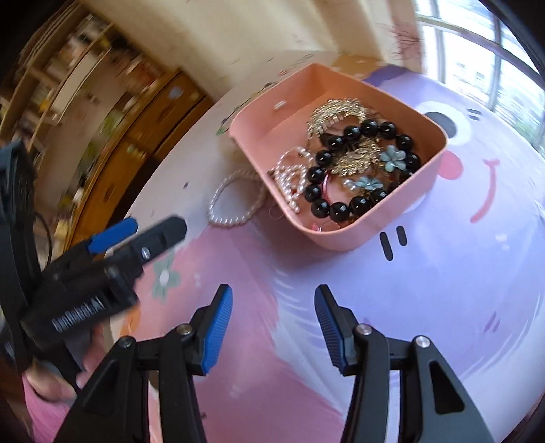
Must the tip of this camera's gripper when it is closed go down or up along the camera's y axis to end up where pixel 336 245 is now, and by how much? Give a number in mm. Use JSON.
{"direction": "up", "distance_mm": 29}

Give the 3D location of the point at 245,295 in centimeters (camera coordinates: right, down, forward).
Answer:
(-2.5, 5.4, 18.0)

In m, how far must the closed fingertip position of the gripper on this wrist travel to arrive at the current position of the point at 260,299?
0.048

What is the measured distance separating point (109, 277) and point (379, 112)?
22.8 centimetres

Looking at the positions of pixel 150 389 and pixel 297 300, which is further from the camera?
pixel 150 389

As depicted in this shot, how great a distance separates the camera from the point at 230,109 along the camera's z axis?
30.6 centimetres

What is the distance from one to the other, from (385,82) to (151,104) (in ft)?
2.578

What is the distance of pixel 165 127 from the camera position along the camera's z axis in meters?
0.678

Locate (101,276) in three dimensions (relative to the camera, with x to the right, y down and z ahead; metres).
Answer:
(-0.079, 0.019, 0.070)

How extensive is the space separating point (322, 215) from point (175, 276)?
188mm

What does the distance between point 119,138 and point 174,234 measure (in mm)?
796

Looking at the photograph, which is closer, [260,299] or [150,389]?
[260,299]

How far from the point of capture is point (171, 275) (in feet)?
0.778

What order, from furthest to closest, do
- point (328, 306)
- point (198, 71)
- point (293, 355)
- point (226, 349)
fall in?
point (198, 71) → point (226, 349) → point (293, 355) → point (328, 306)

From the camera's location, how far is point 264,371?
14.8 centimetres

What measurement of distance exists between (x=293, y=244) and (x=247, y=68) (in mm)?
407

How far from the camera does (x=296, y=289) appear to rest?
160 millimetres

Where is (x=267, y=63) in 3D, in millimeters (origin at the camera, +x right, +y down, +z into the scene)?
(-11, -351, 321)

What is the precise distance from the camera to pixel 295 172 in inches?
7.42

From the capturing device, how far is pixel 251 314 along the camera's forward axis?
0.171 m

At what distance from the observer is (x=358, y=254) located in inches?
5.73

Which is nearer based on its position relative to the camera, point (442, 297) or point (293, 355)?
point (442, 297)

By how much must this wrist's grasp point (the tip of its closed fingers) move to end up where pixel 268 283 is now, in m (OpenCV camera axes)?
(-0.005, 0.004, 0.043)

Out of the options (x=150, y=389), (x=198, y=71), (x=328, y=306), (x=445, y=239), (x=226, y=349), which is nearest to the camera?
(x=328, y=306)

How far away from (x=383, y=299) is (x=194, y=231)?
21.2 cm

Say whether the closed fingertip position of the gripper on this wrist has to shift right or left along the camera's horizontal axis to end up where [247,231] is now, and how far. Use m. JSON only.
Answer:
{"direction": "left", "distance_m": 0.026}

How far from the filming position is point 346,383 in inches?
4.57
